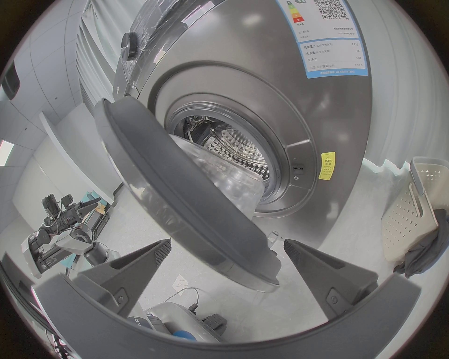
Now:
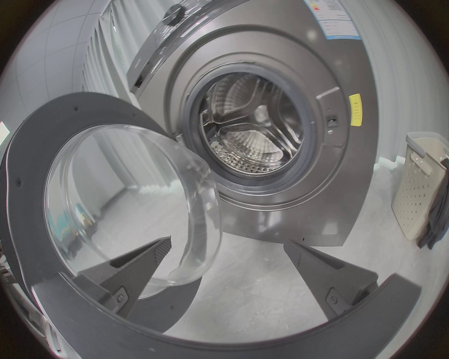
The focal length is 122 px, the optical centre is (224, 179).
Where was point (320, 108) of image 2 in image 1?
[287, 156]
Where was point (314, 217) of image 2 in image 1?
[286, 226]
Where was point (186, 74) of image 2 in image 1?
[161, 107]
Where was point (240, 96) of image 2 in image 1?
hidden
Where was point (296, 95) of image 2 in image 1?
[261, 143]
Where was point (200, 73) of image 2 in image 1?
[174, 108]
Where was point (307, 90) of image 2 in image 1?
[275, 139]
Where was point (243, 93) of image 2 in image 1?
hidden
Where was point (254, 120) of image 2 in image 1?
hidden
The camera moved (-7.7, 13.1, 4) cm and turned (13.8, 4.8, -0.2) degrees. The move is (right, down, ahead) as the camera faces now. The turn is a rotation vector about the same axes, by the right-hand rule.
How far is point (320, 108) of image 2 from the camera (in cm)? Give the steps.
Match in image 1: (287, 156)
Lens distortion: too large to triangulate
Depth by eye ≈ 15.5 cm
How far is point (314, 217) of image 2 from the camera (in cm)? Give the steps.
Match in image 1: (286, 226)
Lens distortion: too large to triangulate
Depth by eye ≈ 28.3 cm
